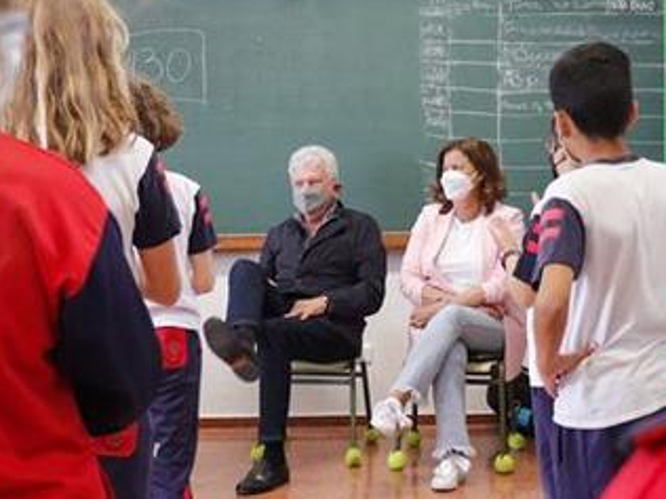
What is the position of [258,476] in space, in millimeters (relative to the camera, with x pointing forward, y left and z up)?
(5576, 267, -813)

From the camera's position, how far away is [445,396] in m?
5.82

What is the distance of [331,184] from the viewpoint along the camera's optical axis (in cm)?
596

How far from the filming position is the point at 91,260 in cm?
201

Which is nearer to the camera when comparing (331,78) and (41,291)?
(41,291)

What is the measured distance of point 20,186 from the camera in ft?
6.49

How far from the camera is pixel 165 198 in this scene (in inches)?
119

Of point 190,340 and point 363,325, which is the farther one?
point 363,325

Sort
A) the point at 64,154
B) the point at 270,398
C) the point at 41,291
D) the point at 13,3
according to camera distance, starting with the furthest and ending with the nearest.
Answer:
the point at 270,398 > the point at 64,154 > the point at 41,291 > the point at 13,3

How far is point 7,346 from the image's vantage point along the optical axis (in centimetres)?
198

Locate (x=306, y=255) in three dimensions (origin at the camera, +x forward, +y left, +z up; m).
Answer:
(5.97, 0.10, -0.03)

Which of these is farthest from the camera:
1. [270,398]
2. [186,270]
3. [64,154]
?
[270,398]

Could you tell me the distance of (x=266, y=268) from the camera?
6.03m

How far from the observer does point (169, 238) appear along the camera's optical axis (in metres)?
3.09

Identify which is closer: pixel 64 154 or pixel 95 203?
pixel 95 203

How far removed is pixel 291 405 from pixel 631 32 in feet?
6.70

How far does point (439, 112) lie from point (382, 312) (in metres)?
0.84

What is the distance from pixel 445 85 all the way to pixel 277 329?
1288mm

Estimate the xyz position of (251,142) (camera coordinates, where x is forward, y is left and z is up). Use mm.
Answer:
(6356, 326, 429)

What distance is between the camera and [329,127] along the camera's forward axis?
6.37 m

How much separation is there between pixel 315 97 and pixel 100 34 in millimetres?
3654

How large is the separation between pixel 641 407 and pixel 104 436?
1.42m

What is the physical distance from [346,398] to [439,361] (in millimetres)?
760
